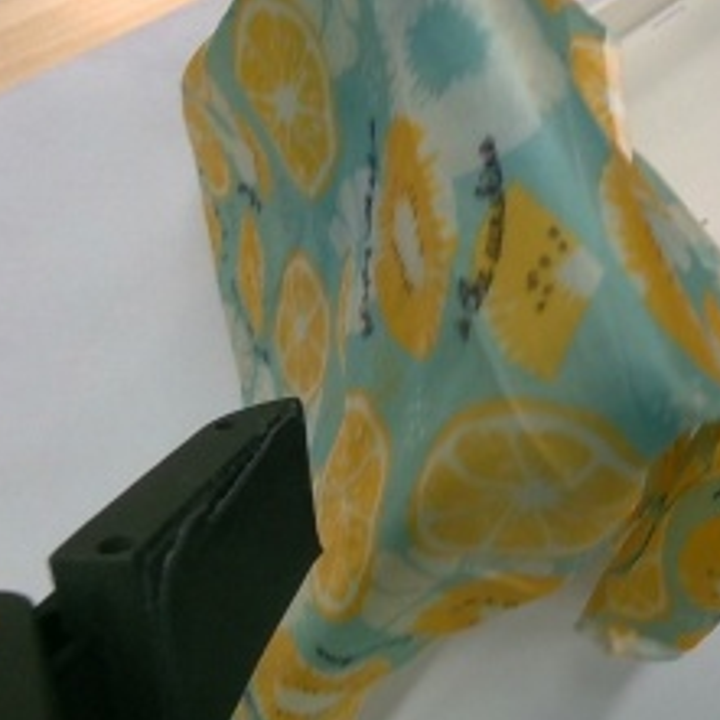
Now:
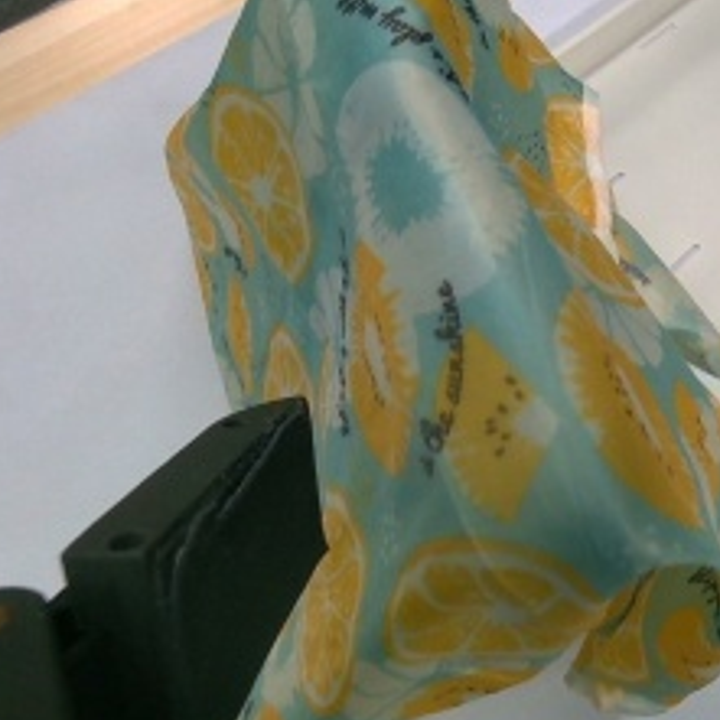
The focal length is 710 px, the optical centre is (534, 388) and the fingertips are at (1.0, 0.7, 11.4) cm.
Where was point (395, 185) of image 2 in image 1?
[436, 47]
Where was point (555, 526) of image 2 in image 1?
[598, 378]
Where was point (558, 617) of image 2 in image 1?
[593, 492]
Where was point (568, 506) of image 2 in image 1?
[612, 357]
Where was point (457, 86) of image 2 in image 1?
out of view
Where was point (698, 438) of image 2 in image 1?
out of view
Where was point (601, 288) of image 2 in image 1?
[634, 182]
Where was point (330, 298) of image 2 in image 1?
[354, 203]
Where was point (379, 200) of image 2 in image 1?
[418, 66]
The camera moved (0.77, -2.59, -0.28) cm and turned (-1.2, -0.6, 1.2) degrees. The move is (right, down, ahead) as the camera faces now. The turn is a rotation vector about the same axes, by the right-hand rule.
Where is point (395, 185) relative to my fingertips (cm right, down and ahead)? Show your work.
In image 1: (436, 47)
Lens distortion: small
With the camera's turn undone = (436, 47) rotated by (1.2, 0.6, -1.2) degrees = (435, 31)
Disparity in y = 31 - 185 = -154 px
Pixels from centre = 31 - 388 = -357 px
Depth = (focal length * move down - pixels from centre * move ahead) / disparity = (710 * (-2.59) - (-357) * (-0.28)) / (-154) = (-1838.9 - 99.96) / (-154) = -1938.86 / (-154) = 12.6 cm
Right of the camera = (x - centre x) * depth / focal length = (395 - 534) * 12.6 / 710 = -2.5 cm
Down from the camera = (y - centre y) * depth / focal length = (185 - 388) * 12.6 / 710 = -3.6 cm
From the fingertips = (right, down, depth) - fingertips = (-2.5, -3.6, 12.6) - (1.0, 0.7, 11.4) = (-3.5, -4.3, 1.2) cm
Between the fingers? no
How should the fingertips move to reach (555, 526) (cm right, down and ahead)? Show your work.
In image 1: (598, 378)
Lens distortion: small
With the camera's turn undone = (598, 378) rotated by (1.2, 0.6, -1.2) degrees = (605, 362)
Disparity in y = 362 - 526 = -164 px
Pixels from centre = 362 - 388 = -26 px
Depth = (focal length * move down - pixels from centre * move ahead) / disparity = (710 * (-2.59) - (-26) * (-0.28)) / (-164) = (-1838.9 - 7.28) / (-164) = -1846.18 / (-164) = 11.3 cm
Right of the camera = (x - centre x) * depth / focal length = (555 - 534) * 11.3 / 710 = 0.3 cm
Down from the camera = (y - centre y) * depth / focal length = (526 - 388) * 11.3 / 710 = 2.2 cm
From the fingertips = (right, down, depth) - fingertips = (0.3, 2.2, 11.3) - (1.0, 0.7, 11.4) = (-0.7, 1.5, -0.1) cm
Between the fingers? maybe
